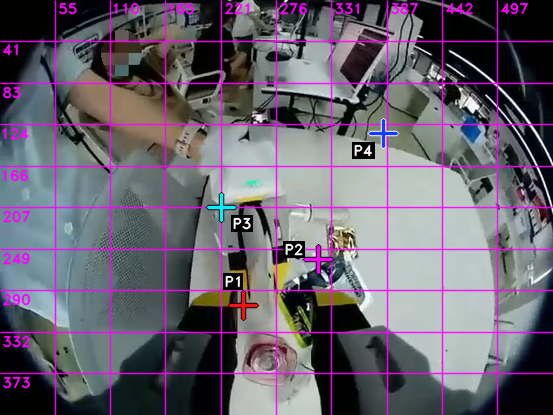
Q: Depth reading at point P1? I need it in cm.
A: 25.9 centimeters
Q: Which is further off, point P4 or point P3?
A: point P4
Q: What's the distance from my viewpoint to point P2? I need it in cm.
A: 30.7 centimeters
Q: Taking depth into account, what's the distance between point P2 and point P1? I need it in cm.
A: 15.1 centimeters
